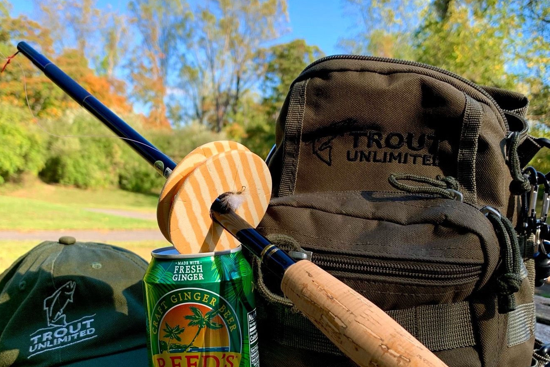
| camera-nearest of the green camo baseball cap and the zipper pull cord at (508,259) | the zipper pull cord |
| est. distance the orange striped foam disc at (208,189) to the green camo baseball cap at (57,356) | 20.1 centimetres |
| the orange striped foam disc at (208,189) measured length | 7.1 centimetres |
